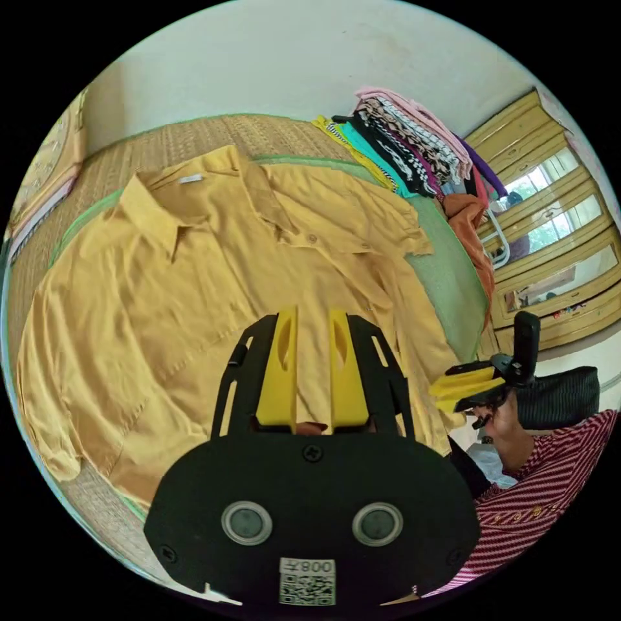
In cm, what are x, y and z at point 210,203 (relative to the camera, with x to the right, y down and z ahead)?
(-17.8, -19.4, 24.7)

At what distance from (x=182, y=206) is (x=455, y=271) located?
0.861 metres

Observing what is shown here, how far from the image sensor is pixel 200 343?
0.207 m

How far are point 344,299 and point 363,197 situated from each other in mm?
342

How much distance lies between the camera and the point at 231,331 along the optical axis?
228 mm

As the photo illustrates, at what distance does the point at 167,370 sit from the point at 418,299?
1.616 ft

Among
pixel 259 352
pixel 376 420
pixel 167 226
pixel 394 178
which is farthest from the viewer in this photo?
pixel 394 178

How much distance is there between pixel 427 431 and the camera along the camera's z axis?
30.4 centimetres

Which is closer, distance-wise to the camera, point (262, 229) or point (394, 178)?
point (262, 229)

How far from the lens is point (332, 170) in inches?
15.39

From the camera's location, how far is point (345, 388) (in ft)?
0.238

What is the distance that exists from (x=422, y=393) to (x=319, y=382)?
0.247 m

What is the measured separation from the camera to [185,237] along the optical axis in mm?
221

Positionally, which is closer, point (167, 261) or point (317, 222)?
point (167, 261)

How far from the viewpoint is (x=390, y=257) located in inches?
15.54

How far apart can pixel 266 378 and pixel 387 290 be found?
0.345m

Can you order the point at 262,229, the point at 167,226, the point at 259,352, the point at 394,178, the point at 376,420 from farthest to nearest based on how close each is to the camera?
the point at 394,178 → the point at 262,229 → the point at 167,226 → the point at 259,352 → the point at 376,420

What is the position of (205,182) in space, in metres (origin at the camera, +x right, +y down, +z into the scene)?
(-0.203, -0.250, 0.247)

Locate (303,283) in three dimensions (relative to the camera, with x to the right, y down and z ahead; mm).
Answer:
(-18, -54, 291)

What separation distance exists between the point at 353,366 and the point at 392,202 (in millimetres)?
626

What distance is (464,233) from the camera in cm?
71.7

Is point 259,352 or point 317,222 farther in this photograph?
point 317,222

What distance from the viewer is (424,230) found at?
55.9 cm
